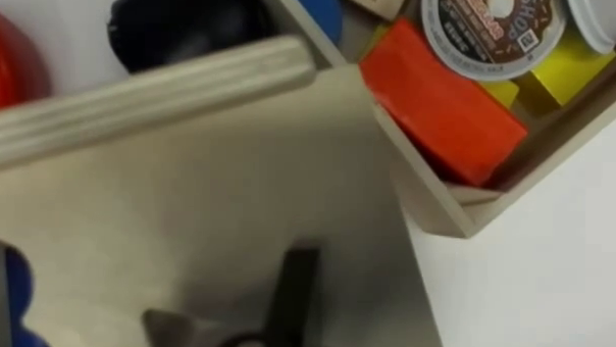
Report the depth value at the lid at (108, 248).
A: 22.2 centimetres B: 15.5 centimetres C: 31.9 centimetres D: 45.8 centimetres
B
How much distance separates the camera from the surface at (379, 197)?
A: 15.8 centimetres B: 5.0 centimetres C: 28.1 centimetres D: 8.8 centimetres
A
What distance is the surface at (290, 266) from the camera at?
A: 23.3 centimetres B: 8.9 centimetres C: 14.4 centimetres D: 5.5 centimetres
C
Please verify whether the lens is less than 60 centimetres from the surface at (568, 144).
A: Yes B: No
A
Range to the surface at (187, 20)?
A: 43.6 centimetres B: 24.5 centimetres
B
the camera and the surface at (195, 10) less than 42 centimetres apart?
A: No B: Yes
B
